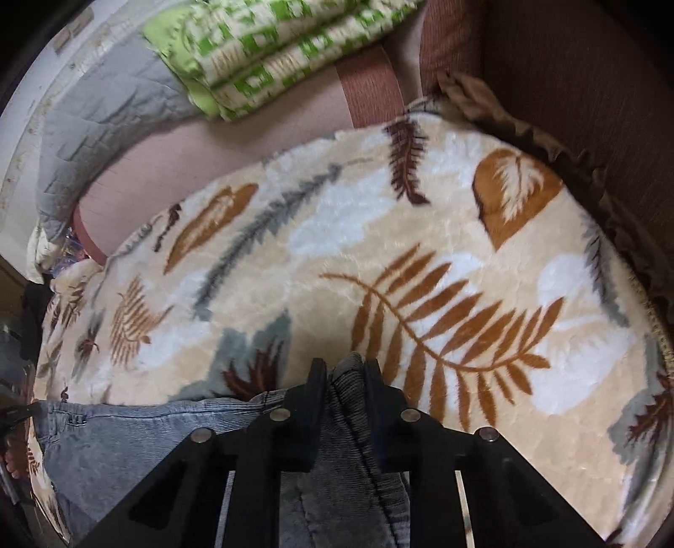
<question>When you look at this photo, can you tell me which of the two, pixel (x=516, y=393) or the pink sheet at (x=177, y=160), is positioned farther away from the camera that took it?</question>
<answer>pink sheet at (x=177, y=160)</answer>
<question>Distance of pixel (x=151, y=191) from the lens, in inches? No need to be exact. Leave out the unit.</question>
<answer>14</answer>
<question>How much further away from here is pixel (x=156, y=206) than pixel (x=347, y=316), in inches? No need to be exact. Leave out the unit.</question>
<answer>8</answer>
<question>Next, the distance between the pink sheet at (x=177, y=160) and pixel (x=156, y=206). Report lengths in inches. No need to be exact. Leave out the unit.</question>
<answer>4</answer>
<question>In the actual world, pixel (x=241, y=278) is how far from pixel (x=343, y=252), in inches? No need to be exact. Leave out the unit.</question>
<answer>4</answer>
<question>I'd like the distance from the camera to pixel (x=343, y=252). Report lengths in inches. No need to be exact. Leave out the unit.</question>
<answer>9</answer>
